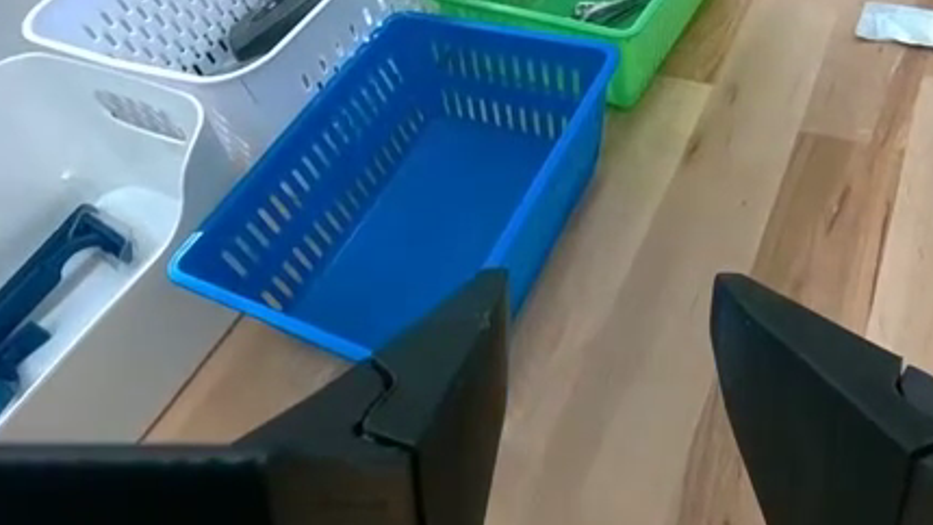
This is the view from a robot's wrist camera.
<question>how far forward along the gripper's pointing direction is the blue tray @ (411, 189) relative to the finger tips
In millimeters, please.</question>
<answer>around 204 millimeters</answer>
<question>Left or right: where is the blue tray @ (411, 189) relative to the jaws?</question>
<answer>left</answer>
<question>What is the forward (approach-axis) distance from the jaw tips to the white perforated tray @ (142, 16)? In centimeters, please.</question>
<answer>around 27.0 centimeters</answer>
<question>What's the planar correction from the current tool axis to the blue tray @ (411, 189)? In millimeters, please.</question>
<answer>left 74 millimeters, down 53 millimeters</answer>
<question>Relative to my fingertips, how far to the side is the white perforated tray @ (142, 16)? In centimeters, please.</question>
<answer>left 22.0 centimeters</answer>
